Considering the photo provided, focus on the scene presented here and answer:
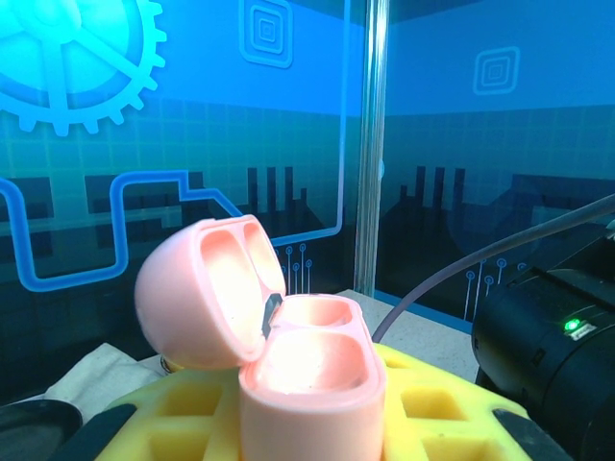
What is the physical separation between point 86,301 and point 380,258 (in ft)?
2.032

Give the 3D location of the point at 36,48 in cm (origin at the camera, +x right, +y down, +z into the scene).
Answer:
(-32.8, -22.0, 44.9)

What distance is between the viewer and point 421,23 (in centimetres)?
74.8

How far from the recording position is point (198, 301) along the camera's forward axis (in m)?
0.053

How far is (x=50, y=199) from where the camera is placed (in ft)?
1.579

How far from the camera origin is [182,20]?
0.558m

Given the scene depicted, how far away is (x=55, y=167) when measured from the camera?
1.575 feet

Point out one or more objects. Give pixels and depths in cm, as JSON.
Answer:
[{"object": "pink case", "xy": [307, 365], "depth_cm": 6.3}]

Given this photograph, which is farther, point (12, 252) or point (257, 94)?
point (257, 94)

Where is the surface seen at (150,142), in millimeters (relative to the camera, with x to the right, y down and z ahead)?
(-234, -130, 555)

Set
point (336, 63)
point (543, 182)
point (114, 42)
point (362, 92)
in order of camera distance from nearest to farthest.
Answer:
point (114, 42) → point (543, 182) → point (336, 63) → point (362, 92)

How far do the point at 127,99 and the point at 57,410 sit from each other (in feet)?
1.348

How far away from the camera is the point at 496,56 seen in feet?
2.153

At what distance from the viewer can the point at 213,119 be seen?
24.32 inches

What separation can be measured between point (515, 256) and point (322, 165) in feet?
1.353

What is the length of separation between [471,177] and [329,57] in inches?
14.69

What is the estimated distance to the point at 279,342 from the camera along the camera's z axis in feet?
0.211

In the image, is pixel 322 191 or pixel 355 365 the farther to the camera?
pixel 322 191
